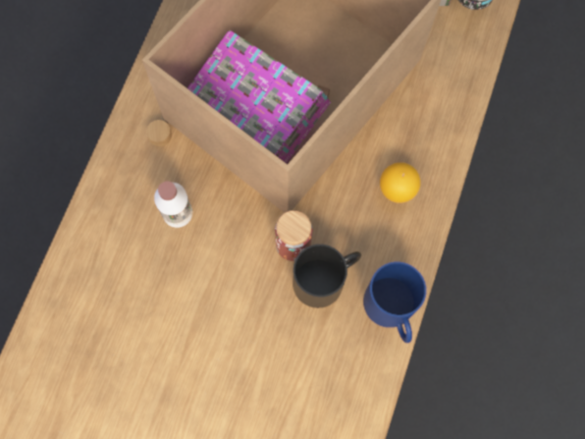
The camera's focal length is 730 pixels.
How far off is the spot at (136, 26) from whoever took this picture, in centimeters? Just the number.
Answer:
225
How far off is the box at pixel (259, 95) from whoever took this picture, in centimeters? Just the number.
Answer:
126
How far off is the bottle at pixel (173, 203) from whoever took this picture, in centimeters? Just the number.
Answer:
122
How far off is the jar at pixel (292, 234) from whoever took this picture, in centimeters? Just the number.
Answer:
119
